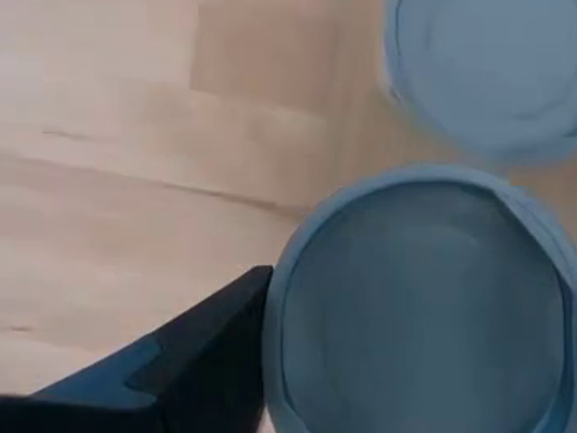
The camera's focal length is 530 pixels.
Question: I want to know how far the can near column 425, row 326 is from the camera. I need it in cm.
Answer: Approximately 10 cm

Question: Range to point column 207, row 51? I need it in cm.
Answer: Approximately 26 cm

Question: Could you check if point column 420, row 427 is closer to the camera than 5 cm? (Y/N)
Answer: N

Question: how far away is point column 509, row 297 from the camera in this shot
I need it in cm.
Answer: Approximately 9 cm

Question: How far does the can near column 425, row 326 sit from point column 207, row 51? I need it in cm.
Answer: Approximately 20 cm

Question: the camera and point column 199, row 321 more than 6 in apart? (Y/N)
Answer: N

